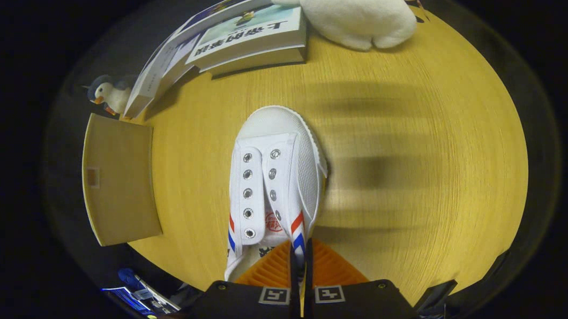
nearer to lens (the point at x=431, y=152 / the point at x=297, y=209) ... point at x=297, y=209
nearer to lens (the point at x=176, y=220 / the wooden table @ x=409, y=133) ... wooden table @ x=409, y=133
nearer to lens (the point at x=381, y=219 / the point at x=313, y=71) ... point at x=381, y=219
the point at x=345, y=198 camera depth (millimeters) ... 181
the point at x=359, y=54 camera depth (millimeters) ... 189
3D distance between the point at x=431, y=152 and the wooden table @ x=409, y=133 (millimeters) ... 39
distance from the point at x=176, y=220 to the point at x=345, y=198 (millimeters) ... 296
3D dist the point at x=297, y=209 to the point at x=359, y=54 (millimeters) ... 242
